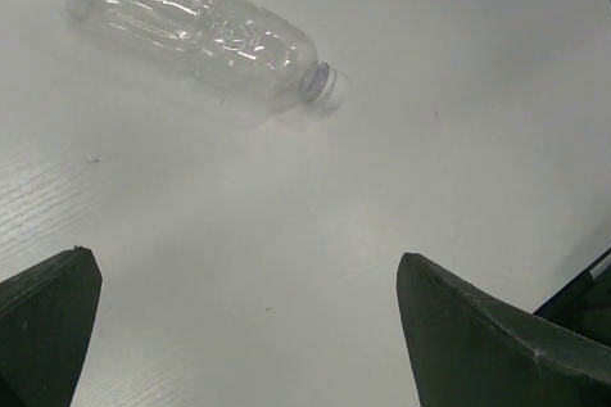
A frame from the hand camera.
axial distance tip to the bottle at (148,7): 291 mm
sideways alignment to the bottle at (148,7): 84 mm left
